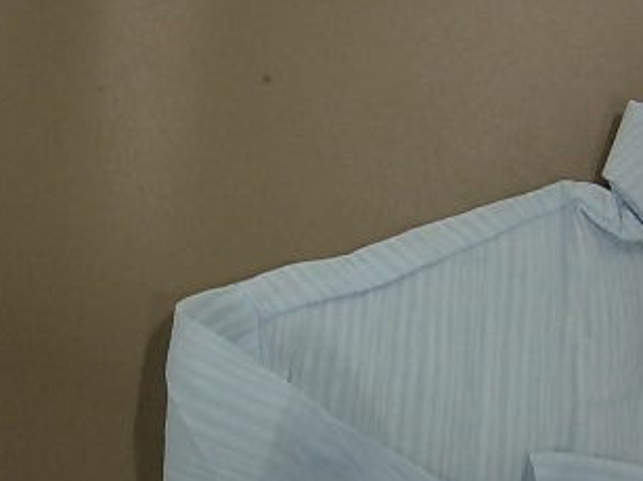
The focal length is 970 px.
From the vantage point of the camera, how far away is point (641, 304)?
382mm

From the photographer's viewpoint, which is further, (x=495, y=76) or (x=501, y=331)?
(x=495, y=76)

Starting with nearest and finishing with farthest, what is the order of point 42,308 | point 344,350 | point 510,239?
1. point 42,308
2. point 344,350
3. point 510,239

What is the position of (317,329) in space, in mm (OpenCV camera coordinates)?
(-1, 32, 344)

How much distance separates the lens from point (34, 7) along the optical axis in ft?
1.170

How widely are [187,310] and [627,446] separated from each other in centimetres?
17.1

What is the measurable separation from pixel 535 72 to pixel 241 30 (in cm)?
12.2

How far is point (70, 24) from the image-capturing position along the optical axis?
358 mm

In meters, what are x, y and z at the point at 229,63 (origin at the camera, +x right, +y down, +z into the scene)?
(-0.035, -0.066, 0.369)

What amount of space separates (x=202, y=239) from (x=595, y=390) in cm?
15.7

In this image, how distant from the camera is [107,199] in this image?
0.340 meters

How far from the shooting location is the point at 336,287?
351 mm

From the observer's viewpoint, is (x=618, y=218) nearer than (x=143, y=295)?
No

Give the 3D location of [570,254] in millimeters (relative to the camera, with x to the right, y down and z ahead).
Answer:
(97, 5, 378)

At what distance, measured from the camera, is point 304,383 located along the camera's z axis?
0.337m

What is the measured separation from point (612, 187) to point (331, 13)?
0.430ft

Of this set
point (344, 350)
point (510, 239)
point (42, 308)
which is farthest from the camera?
point (510, 239)

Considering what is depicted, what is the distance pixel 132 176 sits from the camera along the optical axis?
0.345m

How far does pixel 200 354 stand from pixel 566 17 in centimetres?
21.5

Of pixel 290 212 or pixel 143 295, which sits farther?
pixel 290 212

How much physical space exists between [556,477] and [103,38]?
22.9 cm

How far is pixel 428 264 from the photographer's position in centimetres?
36.3

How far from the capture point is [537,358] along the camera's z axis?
36.2cm
